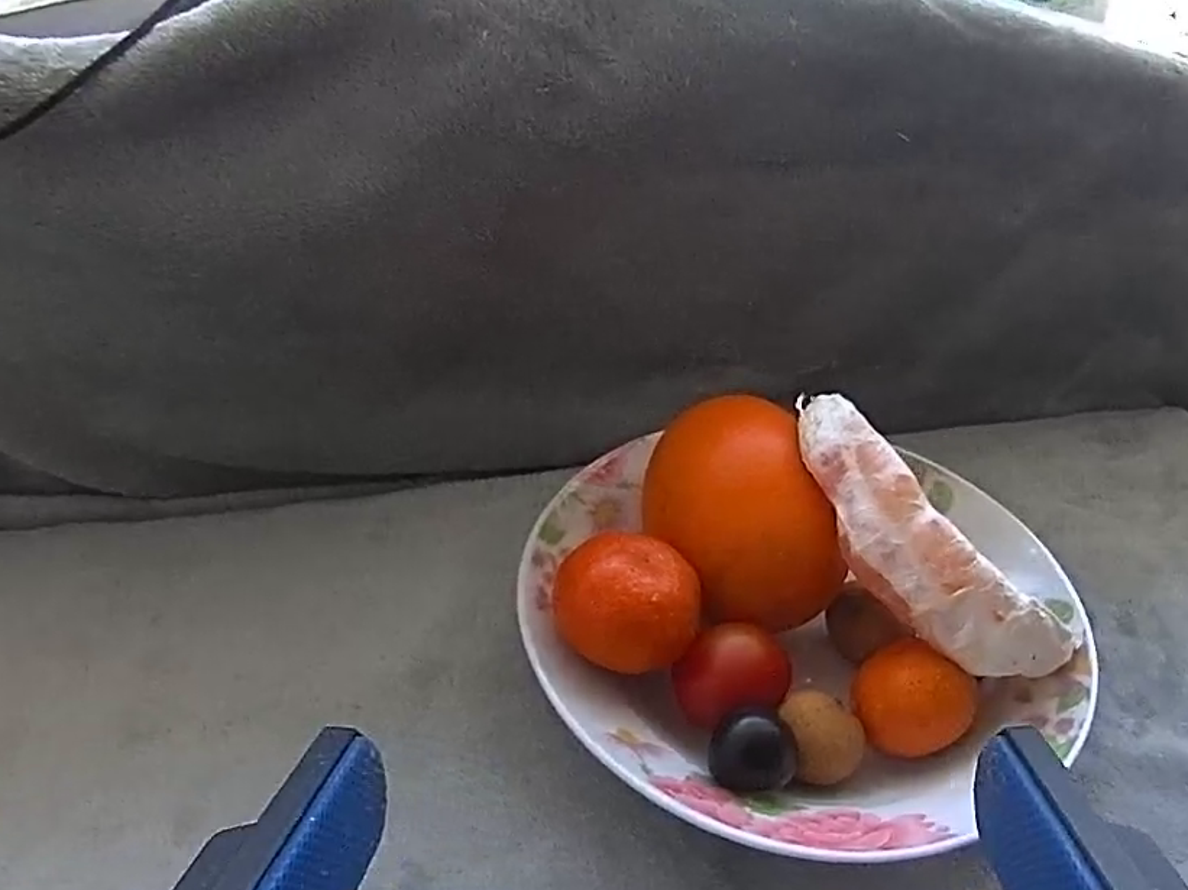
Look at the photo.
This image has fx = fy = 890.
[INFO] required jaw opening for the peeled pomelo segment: 3.0cm
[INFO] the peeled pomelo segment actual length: 9.8cm
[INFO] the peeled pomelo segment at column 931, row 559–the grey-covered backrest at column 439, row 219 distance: 17.4cm
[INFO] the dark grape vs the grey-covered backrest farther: The grey-covered backrest
